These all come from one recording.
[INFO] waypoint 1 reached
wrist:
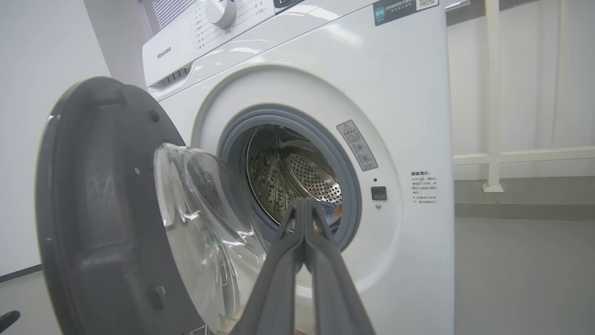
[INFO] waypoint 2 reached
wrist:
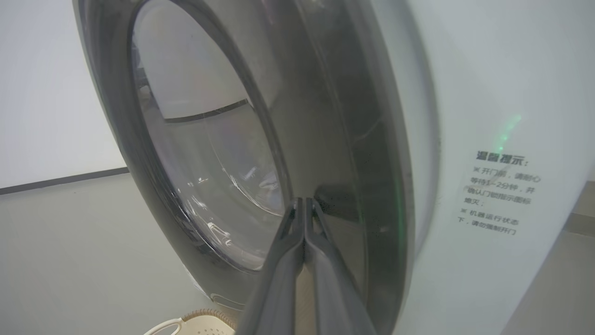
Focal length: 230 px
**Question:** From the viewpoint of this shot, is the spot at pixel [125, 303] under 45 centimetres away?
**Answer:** nope

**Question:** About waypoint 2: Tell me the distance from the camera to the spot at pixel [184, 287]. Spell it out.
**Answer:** sixty-five centimetres

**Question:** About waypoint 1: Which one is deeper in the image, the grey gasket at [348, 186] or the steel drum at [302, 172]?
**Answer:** the steel drum

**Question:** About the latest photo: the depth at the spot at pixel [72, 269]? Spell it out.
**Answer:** seventy-six centimetres

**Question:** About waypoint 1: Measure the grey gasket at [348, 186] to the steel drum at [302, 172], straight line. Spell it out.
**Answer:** forty centimetres

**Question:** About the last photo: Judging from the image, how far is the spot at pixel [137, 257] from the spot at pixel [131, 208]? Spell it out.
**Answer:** thirty-seven centimetres

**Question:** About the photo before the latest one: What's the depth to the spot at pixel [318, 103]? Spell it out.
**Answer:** thirty-four centimetres

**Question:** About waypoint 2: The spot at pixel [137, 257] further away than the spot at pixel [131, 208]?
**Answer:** nope

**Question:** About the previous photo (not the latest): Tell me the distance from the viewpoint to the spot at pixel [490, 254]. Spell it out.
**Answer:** seventy-two centimetres

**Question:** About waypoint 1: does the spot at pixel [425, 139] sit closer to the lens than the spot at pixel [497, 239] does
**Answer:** yep

